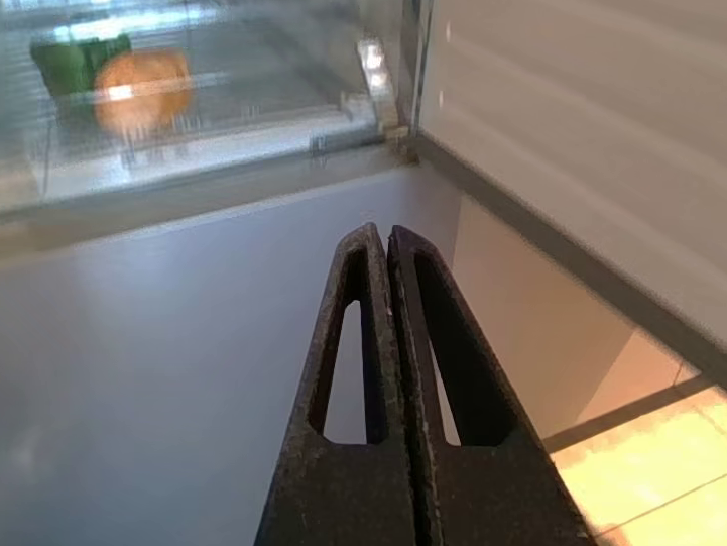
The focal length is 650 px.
Question: how far between the point at (99,39) and the point at (615,2)
(in inches)
Answer: 16.3 inches

Question: which is nearer, the point at (165,254) or the point at (163,472)
Answer: the point at (165,254)

Question: Quick one: depth of the point at (371,186)? (in inches)
Answer: 25.0 inches

Question: How far from the camera would you say the point at (615,2) is? (in inches)
Answer: 15.3 inches

Question: quick check: the point at (129,372) or the point at (592,252) closer to cam?
Answer: the point at (592,252)

